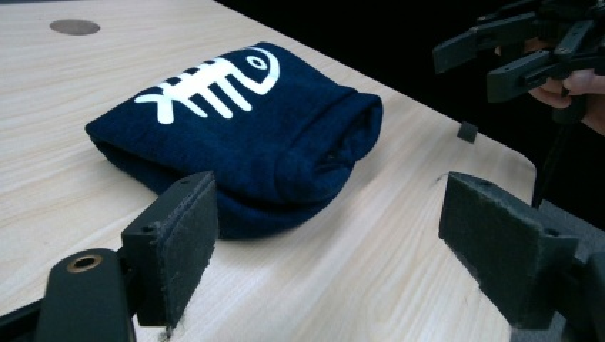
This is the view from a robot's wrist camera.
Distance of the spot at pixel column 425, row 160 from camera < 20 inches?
Yes
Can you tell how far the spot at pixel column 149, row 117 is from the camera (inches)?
7.8
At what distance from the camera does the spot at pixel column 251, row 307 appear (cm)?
17.0
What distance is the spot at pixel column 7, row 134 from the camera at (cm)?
22.2
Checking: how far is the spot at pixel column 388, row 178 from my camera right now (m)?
0.281
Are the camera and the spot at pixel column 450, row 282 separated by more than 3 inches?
Yes
